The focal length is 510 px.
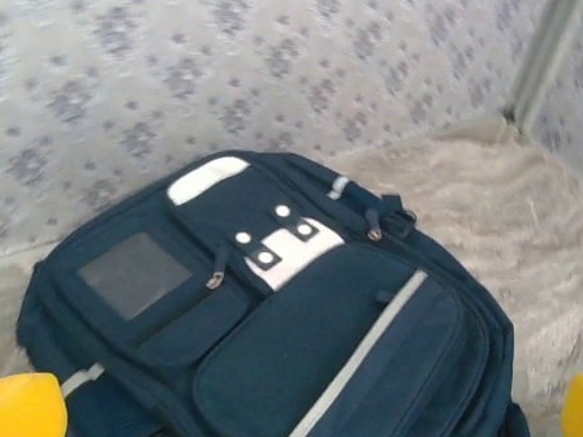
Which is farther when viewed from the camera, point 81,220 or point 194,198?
point 81,220

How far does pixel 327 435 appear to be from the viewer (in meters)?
0.379

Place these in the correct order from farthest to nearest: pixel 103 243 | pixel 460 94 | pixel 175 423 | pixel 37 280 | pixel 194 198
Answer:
pixel 460 94
pixel 194 198
pixel 103 243
pixel 37 280
pixel 175 423

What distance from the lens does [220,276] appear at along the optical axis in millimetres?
496

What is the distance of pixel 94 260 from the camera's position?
0.498 m

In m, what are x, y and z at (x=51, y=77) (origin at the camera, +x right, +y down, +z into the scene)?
(-0.228, -0.134, 0.486)

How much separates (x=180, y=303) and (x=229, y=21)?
0.291m

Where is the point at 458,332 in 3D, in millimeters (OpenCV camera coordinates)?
(147, 100, 446)

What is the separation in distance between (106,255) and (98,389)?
0.135 m

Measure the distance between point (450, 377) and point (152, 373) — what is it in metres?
0.247

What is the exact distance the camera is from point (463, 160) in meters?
0.727

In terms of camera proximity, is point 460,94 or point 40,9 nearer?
point 40,9

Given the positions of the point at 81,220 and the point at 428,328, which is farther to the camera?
the point at 81,220

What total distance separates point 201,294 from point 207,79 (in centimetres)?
23.8

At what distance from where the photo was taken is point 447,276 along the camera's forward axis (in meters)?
0.512

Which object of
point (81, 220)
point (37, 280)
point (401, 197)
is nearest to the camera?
point (37, 280)

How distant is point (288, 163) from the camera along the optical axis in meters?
0.628

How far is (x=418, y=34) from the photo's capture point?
2.142 ft

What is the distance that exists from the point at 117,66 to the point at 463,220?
1.454 ft

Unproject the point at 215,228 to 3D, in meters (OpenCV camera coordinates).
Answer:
(-0.080, 0.010, 0.539)

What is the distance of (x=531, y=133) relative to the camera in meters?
0.841

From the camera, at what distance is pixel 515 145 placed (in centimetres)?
75.7

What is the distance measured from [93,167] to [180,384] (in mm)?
281
